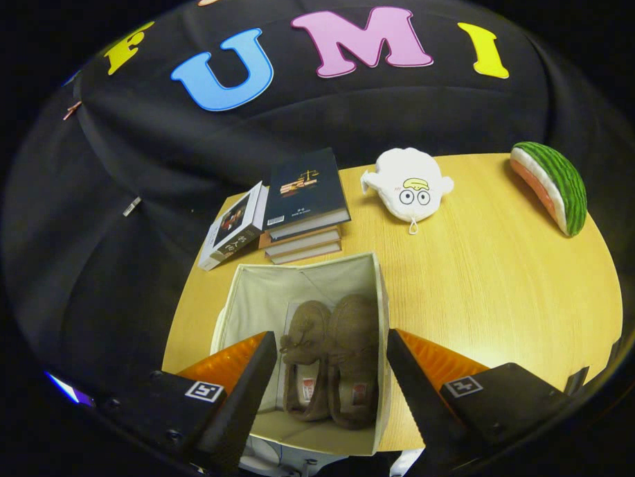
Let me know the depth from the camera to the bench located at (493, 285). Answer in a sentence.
Looking through the camera, the bench located at (493, 285) is about 30.3 cm away.
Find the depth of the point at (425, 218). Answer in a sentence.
Measured from the camera, the point at (425, 218) is 45.7 cm away.
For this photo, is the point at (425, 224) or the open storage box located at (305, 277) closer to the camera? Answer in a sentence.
Looking at the point at (425, 224) and the open storage box located at (305, 277), the camera sits closer to the open storage box located at (305, 277).
